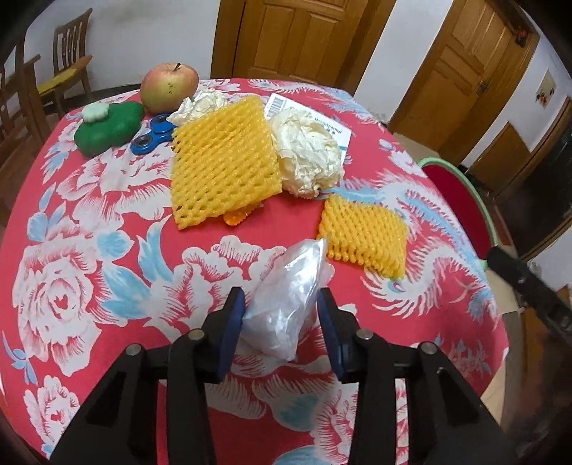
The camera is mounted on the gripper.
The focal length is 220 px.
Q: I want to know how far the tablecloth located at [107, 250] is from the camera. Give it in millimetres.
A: 123
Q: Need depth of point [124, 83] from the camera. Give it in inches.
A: 40.0
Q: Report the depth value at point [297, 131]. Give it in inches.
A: 5.5
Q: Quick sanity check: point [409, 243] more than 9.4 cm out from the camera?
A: yes
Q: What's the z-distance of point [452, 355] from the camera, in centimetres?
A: 13.3
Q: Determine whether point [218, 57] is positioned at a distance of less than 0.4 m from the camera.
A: no
